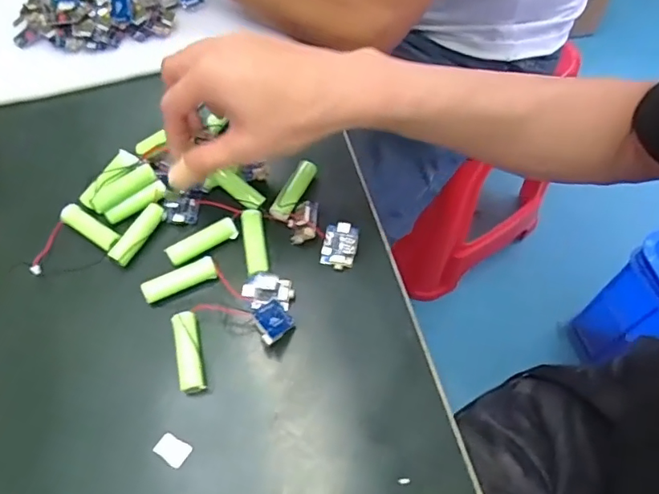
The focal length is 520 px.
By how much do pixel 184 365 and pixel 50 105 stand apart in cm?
29.3

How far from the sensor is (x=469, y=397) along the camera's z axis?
1.163 m

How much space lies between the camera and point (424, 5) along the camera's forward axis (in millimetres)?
437

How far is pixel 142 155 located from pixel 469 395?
98.5 centimetres

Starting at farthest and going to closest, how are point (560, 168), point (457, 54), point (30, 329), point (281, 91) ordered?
point (457, 54), point (560, 168), point (30, 329), point (281, 91)

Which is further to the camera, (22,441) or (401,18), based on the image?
(401,18)

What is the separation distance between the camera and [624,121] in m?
0.361

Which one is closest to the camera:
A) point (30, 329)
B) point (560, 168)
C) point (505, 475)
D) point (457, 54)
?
point (30, 329)

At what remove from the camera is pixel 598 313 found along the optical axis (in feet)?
3.488

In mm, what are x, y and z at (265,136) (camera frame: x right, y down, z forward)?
(-38, -64, 301)

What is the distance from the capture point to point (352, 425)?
0.310 meters

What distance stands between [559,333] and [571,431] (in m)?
0.768

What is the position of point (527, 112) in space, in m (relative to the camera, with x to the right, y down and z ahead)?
(0.125, -0.085, 0.338)

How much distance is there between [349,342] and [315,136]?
132 millimetres

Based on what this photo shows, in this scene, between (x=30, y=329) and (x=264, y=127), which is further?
(x=30, y=329)

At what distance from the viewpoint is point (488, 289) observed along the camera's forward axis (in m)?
1.172

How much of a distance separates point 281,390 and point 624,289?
0.819 m

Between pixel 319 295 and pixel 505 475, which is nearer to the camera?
pixel 319 295

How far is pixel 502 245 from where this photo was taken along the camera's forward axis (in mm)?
1115

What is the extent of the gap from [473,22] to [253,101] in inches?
18.08

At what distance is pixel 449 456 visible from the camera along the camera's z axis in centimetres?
30.3

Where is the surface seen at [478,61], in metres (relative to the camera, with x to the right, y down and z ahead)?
(0.188, -0.236, 0.671)

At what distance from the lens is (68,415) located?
1.047ft
